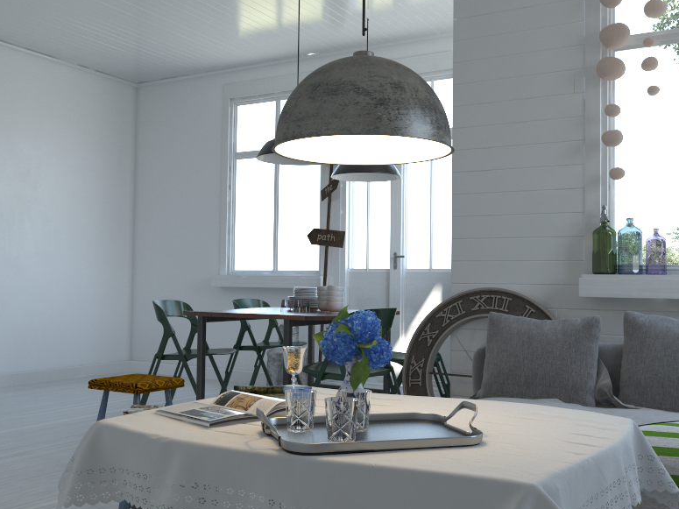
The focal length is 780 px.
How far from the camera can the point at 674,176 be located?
4606 mm

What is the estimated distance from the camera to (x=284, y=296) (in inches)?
341

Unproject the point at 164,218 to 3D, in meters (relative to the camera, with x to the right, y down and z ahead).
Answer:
(-2.18, -0.45, 9.60)

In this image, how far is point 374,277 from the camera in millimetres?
8168

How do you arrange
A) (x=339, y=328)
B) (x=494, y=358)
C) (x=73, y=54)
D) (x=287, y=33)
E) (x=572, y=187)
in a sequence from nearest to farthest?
(x=339, y=328)
(x=494, y=358)
(x=572, y=187)
(x=287, y=33)
(x=73, y=54)

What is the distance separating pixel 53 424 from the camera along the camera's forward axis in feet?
20.0

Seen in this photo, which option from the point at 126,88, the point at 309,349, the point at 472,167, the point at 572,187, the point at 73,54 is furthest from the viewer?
the point at 126,88

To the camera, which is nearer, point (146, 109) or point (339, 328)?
point (339, 328)

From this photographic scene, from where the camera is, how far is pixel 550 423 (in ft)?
8.23

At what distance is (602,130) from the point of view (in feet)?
15.7

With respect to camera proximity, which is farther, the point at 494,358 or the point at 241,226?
the point at 241,226

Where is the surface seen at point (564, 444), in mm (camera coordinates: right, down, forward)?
(631, 533, 2194)

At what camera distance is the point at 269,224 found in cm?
889

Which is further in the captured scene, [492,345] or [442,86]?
[442,86]

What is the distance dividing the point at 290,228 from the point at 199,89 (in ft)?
7.09

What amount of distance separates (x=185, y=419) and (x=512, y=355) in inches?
93.5

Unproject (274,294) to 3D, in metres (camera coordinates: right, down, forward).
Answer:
(-0.73, 0.45, 8.74)

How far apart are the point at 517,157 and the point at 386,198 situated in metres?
3.21

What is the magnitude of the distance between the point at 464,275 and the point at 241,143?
15.3 ft

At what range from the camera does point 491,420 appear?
100 inches

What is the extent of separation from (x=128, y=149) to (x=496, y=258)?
20.2 ft

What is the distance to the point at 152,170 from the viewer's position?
973 cm

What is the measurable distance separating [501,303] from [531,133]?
1.10 meters
